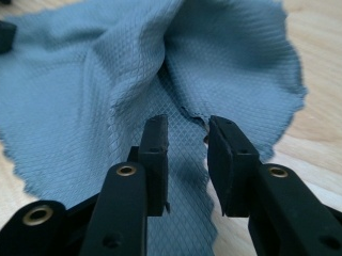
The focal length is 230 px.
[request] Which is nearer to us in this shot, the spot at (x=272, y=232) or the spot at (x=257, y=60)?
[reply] The spot at (x=272, y=232)
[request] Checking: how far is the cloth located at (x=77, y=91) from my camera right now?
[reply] 15.0 centimeters
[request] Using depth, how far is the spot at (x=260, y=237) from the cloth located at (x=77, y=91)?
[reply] 13.2 centimeters
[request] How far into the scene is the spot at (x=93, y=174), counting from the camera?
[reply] 11.2 centimeters
